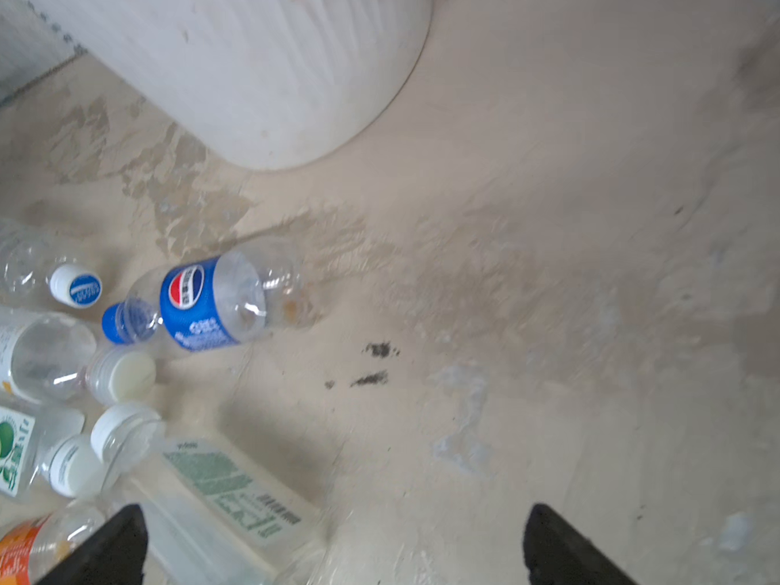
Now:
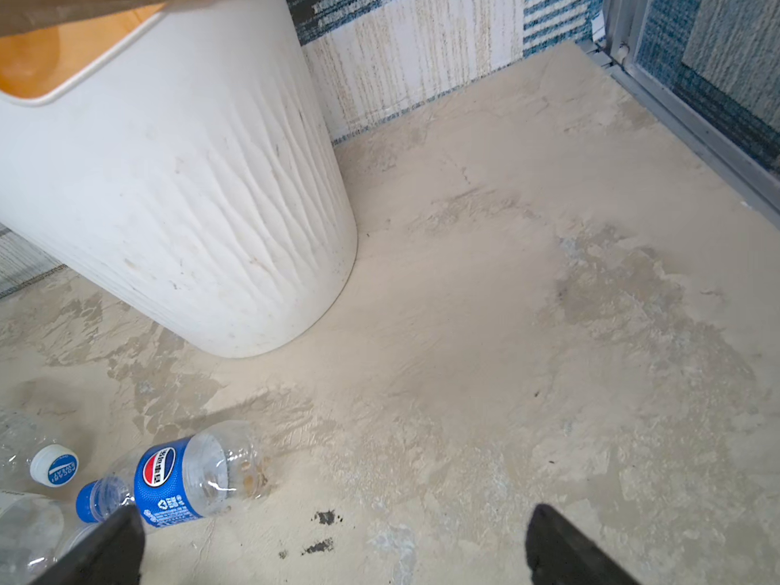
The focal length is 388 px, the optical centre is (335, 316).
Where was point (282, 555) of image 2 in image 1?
[329, 385]
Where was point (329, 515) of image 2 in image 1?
[383, 348]
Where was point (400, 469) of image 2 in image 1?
[474, 300]
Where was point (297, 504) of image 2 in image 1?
[346, 335]
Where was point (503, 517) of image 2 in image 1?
[606, 358]
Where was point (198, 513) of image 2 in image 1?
[234, 339]
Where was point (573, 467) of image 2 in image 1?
[717, 304]
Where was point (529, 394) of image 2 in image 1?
[667, 211]
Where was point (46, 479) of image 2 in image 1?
[68, 299]
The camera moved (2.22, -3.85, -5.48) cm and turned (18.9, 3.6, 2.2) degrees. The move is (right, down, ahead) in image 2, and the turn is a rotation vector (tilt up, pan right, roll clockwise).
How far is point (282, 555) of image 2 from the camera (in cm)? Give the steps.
In image 1: (329, 385)
Lens distortion: small, but non-square pixels can throw off triangulation
Depth ≈ 27.8 cm
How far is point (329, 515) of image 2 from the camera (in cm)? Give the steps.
In image 1: (383, 348)
Lens distortion: small, but non-square pixels can throw off triangulation
Depth ≈ 28.0 cm
